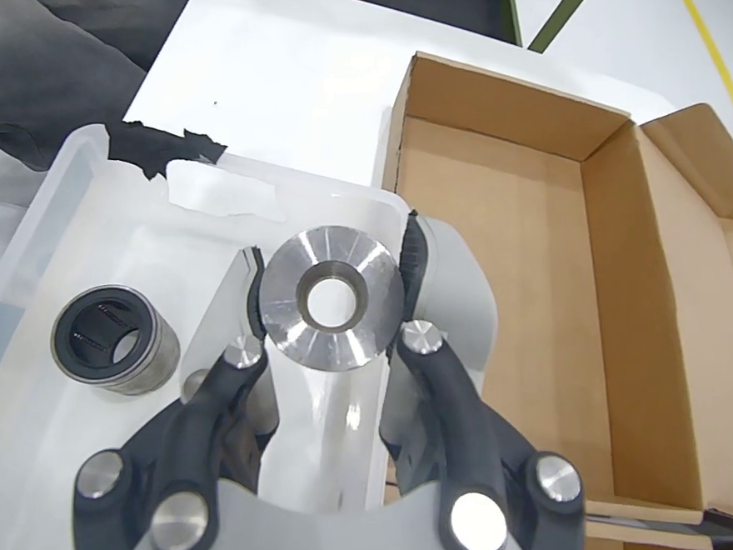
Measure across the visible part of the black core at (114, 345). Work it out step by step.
True size: about 5.1 cm
Edges: (104, 387), (129, 289)
Size in the image = sqrt((129 - 104)^2 + (387 - 289)^2) = 101 px
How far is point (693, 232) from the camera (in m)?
0.36
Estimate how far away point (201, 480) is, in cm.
6.3
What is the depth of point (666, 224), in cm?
31.5
